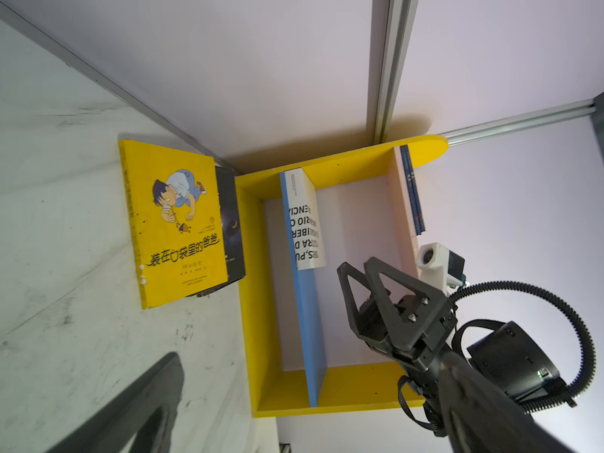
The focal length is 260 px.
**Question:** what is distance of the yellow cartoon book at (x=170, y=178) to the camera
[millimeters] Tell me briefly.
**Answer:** Close to 383 mm.

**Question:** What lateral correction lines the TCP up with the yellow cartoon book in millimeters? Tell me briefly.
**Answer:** Probably 210 mm left.

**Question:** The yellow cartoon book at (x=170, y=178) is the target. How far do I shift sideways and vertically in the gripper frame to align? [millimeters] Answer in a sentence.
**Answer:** It's 210 mm left and 28 mm down in the gripper's frame.

